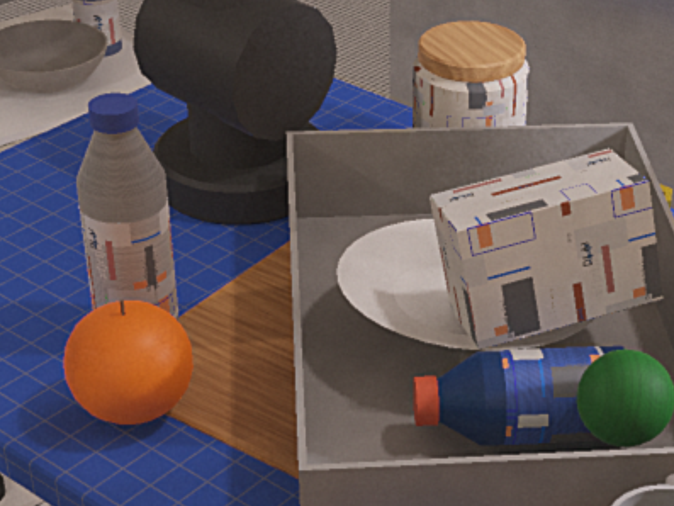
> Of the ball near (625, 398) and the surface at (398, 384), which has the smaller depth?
ball near (625, 398)
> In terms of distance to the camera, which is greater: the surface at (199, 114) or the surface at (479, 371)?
surface at (199, 114)
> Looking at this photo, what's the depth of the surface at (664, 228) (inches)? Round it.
40
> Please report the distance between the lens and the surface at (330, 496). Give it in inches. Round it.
31
